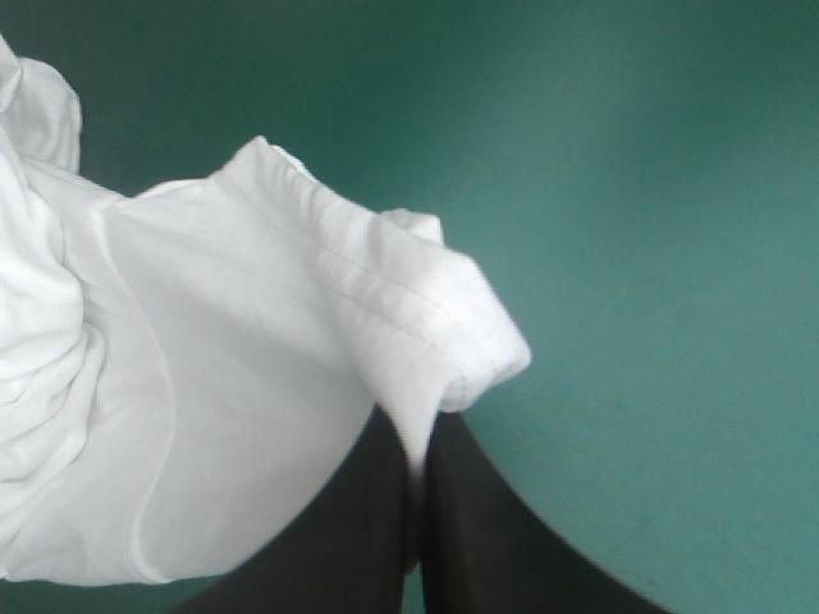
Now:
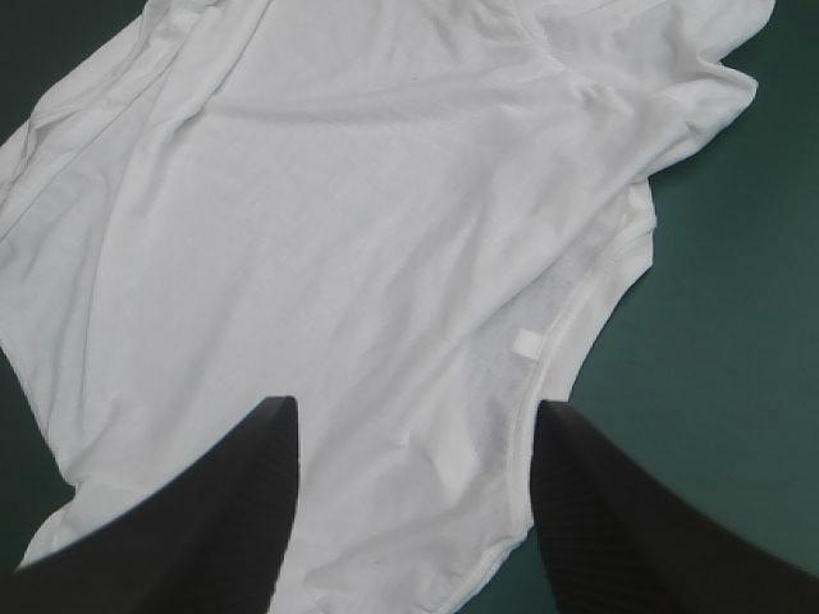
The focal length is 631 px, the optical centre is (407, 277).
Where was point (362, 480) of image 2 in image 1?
out of view
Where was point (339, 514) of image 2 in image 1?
out of view
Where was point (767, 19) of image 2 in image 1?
out of view
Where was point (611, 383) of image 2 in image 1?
out of view
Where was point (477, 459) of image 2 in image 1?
out of view
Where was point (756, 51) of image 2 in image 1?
out of view
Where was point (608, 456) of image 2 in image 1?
on the gripper
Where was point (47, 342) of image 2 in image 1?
out of view
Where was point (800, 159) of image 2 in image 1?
out of view
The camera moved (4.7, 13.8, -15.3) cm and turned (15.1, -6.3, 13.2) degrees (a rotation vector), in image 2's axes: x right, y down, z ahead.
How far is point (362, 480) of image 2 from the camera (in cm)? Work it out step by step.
Same point in image 1: out of view, so can't triangulate
Depth by eye: about 36.3 cm
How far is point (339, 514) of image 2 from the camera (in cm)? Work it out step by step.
Same point in image 1: out of view, so can't triangulate
Depth by eye: about 35.9 cm
